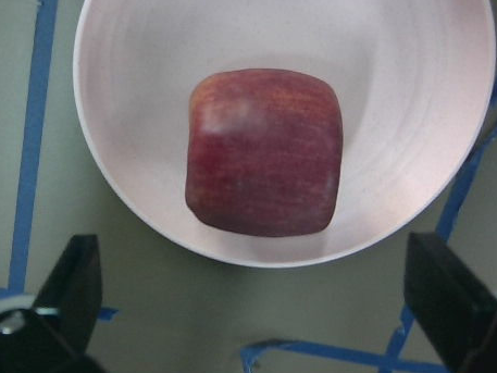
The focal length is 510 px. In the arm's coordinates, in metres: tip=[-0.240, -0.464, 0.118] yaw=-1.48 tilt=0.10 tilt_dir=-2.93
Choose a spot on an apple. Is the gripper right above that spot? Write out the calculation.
Apple: at (264, 126)
Going straight down, the gripper lands at: (244, 192)
Offset right in the picture ≈ 0.008 m
Offset up in the picture ≈ 0.024 m
Picture right, in the arm's axes = (cos(yaw), sin(yaw)) = (cos(-1.48), sin(-1.48)) = (0.091, -0.996)
Picture up, in the arm's axes = (-sin(yaw), cos(yaw)) = (0.996, 0.091)
Move = offset right × picture right + offset up × picture up = 0.008 × (0.091, -0.996) + 0.024 × (0.996, 0.091) = (0.025, -0.006) m
Target = tip + move = (-0.240, -0.464) + (0.025, -0.006) = (-0.215, -0.470) m
Distance to move = √(0.025² + (-0.006)²) = 0.026 m
Lined up (within 0.02 m)? 0.026 ≥ 0.02, so no
